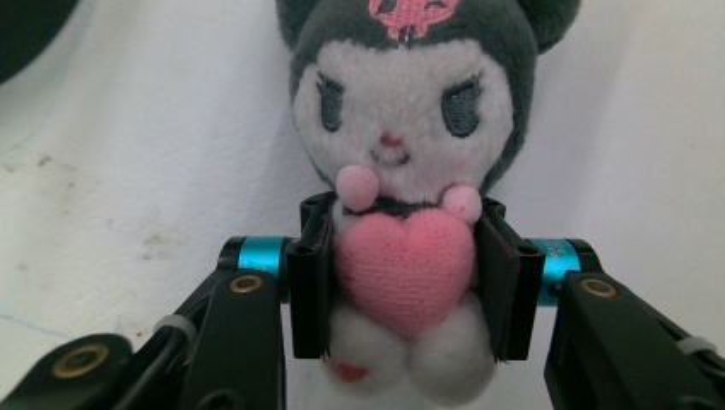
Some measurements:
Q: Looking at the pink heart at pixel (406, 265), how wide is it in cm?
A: 2.6
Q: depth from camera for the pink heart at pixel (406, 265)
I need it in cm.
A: 6.7
